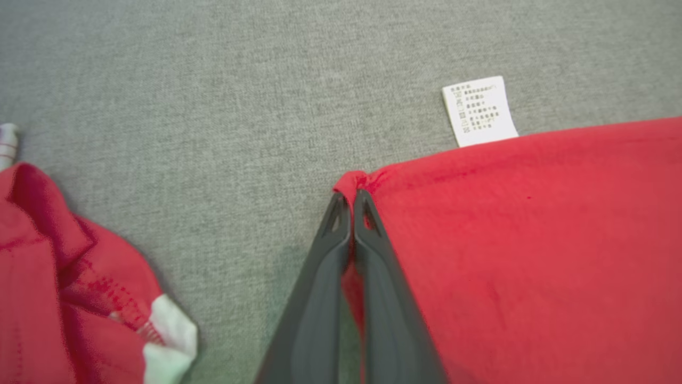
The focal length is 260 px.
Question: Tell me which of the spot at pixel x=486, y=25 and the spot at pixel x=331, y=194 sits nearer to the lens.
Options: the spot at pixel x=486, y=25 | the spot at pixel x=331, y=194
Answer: the spot at pixel x=331, y=194

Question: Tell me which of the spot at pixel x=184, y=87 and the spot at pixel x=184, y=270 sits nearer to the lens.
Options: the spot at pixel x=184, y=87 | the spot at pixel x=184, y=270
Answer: the spot at pixel x=184, y=270

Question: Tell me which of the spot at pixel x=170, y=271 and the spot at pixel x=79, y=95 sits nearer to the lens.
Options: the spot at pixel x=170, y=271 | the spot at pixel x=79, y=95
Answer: the spot at pixel x=170, y=271

